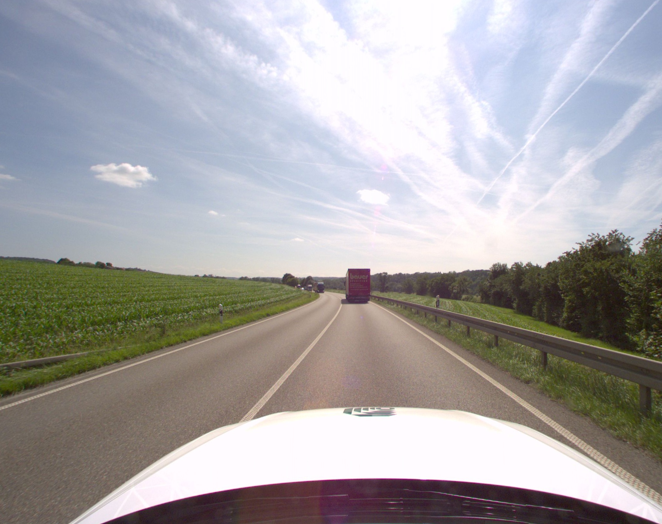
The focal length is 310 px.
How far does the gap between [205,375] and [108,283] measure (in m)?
46.8

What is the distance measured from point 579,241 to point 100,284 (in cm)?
5431

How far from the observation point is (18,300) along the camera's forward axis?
2346 centimetres

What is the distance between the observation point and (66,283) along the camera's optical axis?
37079mm

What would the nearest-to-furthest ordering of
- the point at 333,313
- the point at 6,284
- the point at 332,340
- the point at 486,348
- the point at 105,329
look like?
the point at 486,348 → the point at 332,340 → the point at 105,329 → the point at 333,313 → the point at 6,284

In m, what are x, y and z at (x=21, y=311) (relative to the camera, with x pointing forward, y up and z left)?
(17.03, -2.47, 14.92)

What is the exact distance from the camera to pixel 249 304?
3418cm

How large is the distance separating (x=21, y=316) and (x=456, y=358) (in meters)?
20.6

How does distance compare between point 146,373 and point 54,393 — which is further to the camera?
point 146,373

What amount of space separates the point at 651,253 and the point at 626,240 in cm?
1772

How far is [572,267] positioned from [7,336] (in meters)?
41.4

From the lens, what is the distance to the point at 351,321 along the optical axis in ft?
48.1

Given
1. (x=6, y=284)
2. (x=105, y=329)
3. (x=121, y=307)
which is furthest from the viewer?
(x=6, y=284)

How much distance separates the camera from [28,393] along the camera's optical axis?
5.41 m

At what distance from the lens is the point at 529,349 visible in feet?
19.9

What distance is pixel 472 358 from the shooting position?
21.0 ft

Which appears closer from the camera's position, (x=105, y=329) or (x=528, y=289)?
(x=105, y=329)

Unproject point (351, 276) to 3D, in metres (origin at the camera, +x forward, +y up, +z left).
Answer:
(35.35, -1.68, -2.56)

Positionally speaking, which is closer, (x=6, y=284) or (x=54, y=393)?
(x=54, y=393)

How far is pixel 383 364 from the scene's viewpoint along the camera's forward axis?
6.25 meters

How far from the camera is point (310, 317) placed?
1752cm

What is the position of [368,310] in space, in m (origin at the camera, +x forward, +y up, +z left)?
(22.99, -3.54, -2.92)

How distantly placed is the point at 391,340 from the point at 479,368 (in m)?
3.76
